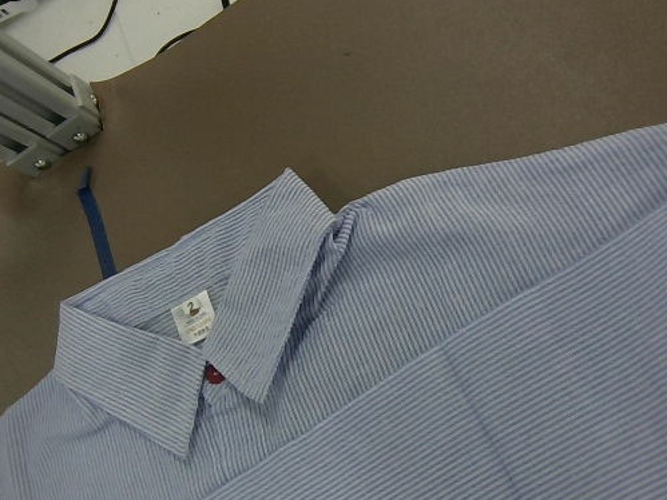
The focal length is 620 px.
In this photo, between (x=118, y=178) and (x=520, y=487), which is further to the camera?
(x=118, y=178)

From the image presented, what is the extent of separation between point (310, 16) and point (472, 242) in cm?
17.1

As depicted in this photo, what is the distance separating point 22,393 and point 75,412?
0.05 m

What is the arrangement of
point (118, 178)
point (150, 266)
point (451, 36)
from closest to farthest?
point (451, 36) < point (150, 266) < point (118, 178)

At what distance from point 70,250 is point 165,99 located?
11.2cm

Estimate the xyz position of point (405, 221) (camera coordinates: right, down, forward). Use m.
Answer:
(0.035, -0.014, 0.302)

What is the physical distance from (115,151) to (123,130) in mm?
15

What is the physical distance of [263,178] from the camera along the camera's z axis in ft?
1.15

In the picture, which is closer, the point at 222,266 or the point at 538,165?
the point at 538,165

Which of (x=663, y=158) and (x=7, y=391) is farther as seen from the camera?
(x=7, y=391)

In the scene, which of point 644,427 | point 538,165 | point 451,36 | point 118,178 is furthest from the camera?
point 118,178

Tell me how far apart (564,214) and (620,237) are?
0.03m

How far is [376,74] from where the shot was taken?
13.33 inches

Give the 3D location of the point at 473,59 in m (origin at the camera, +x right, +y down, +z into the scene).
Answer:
(0.072, -0.097, 0.319)

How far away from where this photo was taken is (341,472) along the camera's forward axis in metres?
0.29

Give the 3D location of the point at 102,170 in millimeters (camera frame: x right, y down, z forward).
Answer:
(-147, -50, 395)

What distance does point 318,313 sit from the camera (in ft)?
1.04

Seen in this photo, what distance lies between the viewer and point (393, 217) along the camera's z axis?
306 millimetres

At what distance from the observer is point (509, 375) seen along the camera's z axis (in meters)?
0.27

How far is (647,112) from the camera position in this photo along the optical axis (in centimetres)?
28.0

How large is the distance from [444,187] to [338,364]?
101 millimetres

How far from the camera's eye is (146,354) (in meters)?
0.34

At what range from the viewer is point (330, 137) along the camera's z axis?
1.115 ft
